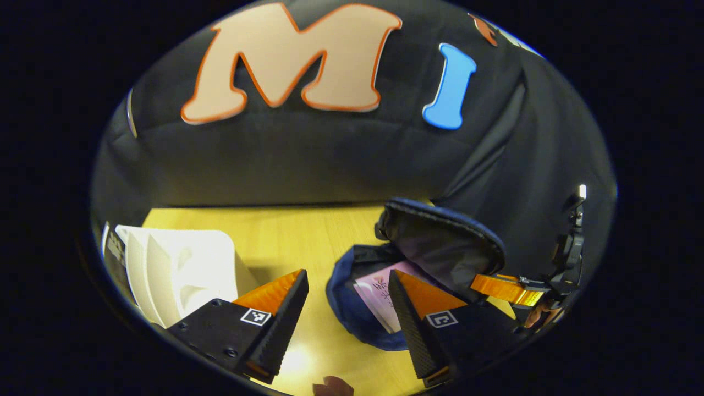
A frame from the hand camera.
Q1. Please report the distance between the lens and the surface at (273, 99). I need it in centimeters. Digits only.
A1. 22.8

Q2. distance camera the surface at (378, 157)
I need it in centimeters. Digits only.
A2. 40.1

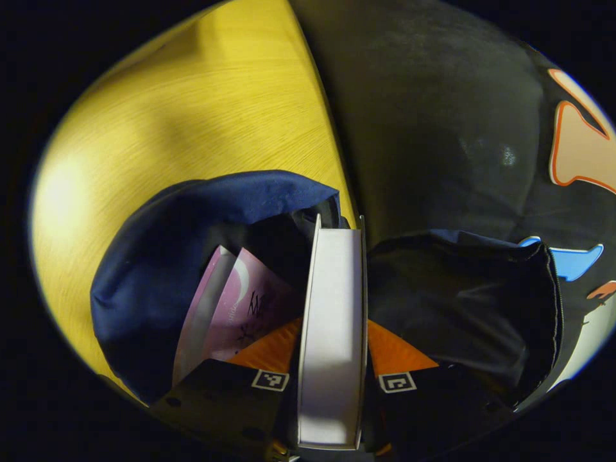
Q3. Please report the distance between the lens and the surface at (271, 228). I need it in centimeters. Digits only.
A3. 16.9

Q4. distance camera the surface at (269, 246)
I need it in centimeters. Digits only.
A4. 17.3

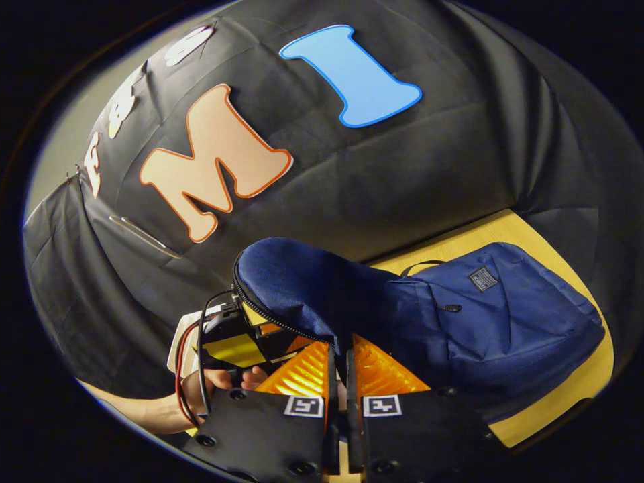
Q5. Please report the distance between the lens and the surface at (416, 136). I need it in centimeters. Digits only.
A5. 32.0

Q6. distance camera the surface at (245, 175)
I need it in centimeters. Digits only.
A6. 43.7

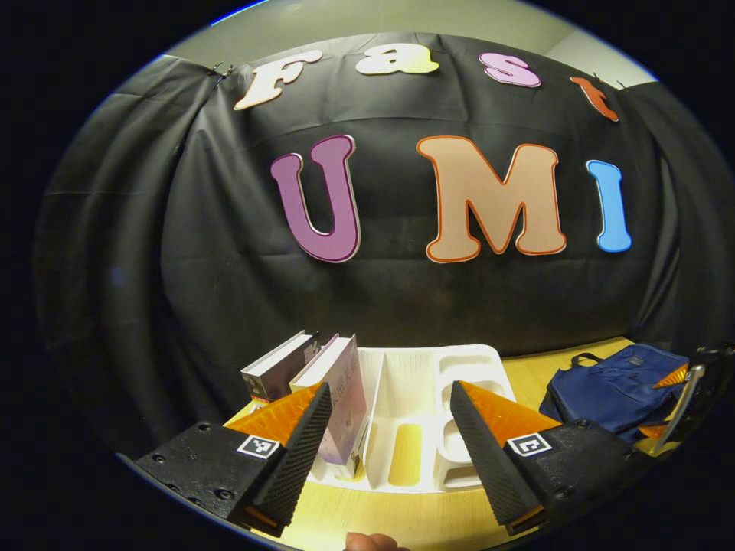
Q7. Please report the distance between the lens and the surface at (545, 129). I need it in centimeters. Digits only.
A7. 36.7

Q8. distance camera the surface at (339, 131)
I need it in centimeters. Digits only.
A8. 47.6

